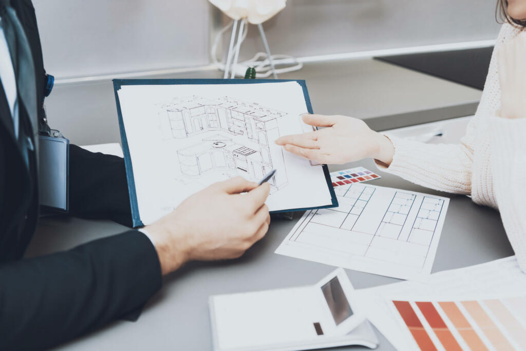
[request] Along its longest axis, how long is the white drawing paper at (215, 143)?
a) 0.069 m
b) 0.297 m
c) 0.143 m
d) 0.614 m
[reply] b)
